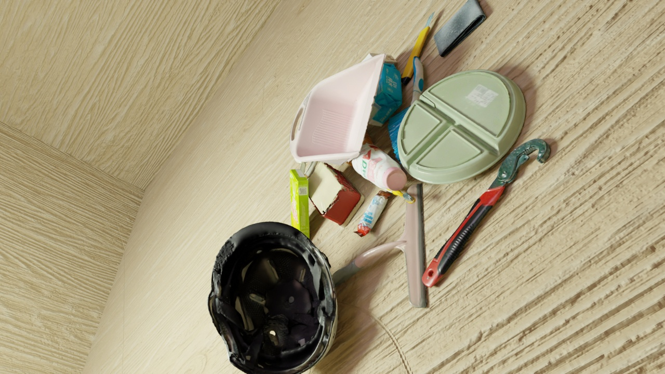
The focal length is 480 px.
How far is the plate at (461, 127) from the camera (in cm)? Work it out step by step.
Opposite edges: (399, 127), (522, 127)
Physical span across the view ≈ 21.0 cm
Span in the image = 522 - 399 = 123 px
Distance = focal length × physical span / span in the image = 480 × 21.0 / 123 = 82.0 cm
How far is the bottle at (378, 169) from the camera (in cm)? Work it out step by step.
Opposite edges: (359, 153), (404, 187)
Physical span across the view ≈ 10.7 cm
Span in the image = √((404 - 359)² + (187 - 153)²) = 56 px
Distance = focal length × physical span / span in the image = 480 × 10.7 / 56 = 91.7 cm
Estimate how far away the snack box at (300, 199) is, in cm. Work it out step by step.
Opposite edges: (298, 170), (300, 231)
Physical span across the view ≈ 14.4 cm
Span in the image = √((300 - 298)² + (231 - 170)²) = 61 px
Distance = focal length × physical span / span in the image = 480 × 14.4 / 61 = 113.3 cm
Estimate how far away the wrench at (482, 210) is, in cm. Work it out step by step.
Opposite edges: (545, 140), (421, 279)
Physical span across the view ≈ 27.7 cm
Span in the image = √((545 - 421)² + (279 - 140)²) = 186 px
Distance = focal length × physical span / span in the image = 480 × 27.7 / 186 = 71.5 cm
